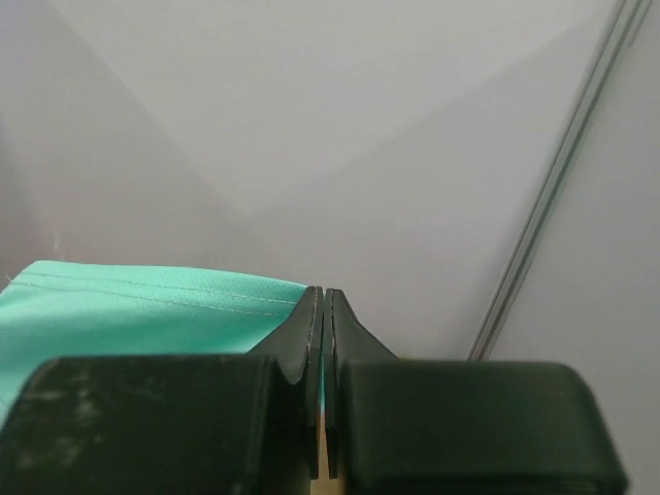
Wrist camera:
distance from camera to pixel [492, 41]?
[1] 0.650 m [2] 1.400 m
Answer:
1
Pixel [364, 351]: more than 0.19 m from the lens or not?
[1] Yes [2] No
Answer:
2
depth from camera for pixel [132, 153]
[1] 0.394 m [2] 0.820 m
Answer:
2
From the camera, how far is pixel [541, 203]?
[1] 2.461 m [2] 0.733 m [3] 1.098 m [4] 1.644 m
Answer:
2
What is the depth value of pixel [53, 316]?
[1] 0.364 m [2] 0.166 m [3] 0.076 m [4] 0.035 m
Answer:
2
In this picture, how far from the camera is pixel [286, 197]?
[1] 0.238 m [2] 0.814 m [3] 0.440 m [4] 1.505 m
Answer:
2
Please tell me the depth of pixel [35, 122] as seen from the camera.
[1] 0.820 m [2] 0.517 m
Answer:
1
